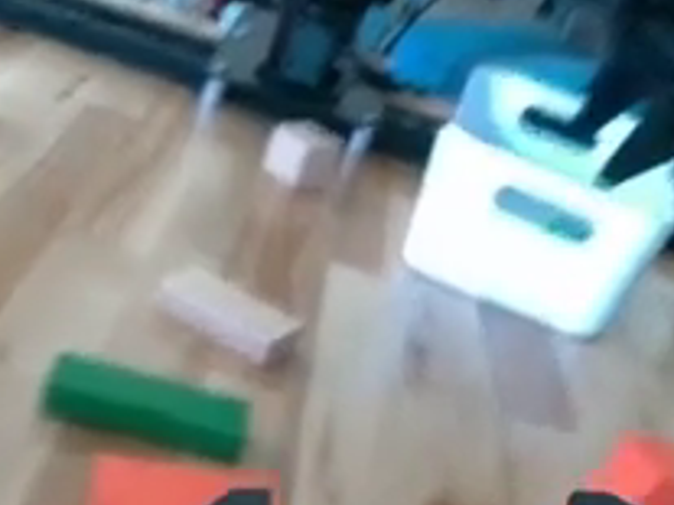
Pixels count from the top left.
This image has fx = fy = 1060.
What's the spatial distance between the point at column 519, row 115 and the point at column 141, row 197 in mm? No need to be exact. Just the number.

294

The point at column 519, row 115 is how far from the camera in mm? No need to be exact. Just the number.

741

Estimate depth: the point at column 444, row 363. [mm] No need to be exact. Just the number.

512

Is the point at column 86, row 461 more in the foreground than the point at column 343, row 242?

yes

